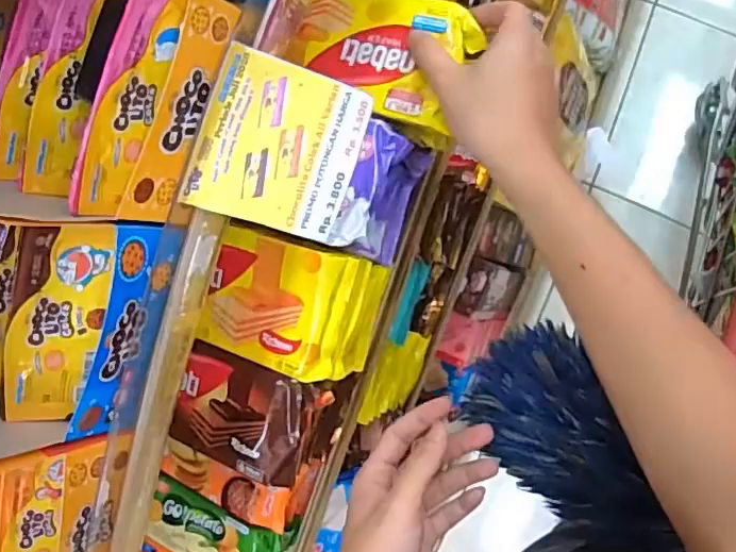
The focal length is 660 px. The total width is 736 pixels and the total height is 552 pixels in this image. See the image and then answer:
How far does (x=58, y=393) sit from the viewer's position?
30.5cm

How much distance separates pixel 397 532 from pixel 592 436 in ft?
0.454

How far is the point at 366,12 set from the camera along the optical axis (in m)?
0.416

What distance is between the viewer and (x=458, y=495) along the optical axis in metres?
0.397

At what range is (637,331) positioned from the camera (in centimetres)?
28.5

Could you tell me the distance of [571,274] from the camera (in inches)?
12.37

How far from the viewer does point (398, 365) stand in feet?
2.473

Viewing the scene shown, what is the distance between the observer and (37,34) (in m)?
0.293

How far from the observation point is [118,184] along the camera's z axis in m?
0.274

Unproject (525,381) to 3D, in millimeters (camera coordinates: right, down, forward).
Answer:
(98, 63, 396)

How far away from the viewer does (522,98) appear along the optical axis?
0.344 metres

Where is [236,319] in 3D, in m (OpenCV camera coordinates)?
(-0.090, 0.029, 0.448)

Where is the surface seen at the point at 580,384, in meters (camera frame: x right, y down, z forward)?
(0.130, 0.063, 0.383)
